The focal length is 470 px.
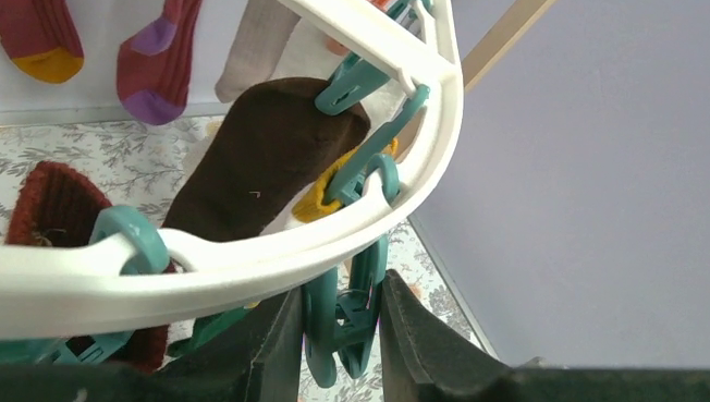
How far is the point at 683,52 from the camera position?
0.531 meters

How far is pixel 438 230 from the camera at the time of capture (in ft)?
2.637

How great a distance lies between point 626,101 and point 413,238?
348 millimetres

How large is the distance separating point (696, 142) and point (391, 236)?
15.89 inches

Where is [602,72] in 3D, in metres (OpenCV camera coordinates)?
(0.312, -0.162, 0.594)

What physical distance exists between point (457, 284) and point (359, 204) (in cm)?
65.6

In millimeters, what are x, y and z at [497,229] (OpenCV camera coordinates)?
(222, 45, 731)

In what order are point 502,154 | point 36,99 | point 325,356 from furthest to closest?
point 502,154 > point 36,99 > point 325,356

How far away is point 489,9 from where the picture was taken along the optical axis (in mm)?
685

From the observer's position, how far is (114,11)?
1.542 ft

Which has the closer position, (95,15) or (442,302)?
(95,15)

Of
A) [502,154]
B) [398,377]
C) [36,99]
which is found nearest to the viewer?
[398,377]

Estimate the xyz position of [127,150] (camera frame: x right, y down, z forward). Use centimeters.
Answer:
(-27.8, -6.1, 57.0)

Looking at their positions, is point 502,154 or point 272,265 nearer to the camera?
point 272,265

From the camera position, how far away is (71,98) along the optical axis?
1.792 ft

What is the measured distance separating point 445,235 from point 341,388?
0.348m

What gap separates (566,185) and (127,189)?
567 mm

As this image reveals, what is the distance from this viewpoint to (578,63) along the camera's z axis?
612mm

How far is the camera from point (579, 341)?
26.17 inches

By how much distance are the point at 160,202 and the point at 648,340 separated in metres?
0.642

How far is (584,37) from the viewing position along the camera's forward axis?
60.3 cm

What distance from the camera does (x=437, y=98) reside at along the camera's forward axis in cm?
17.3
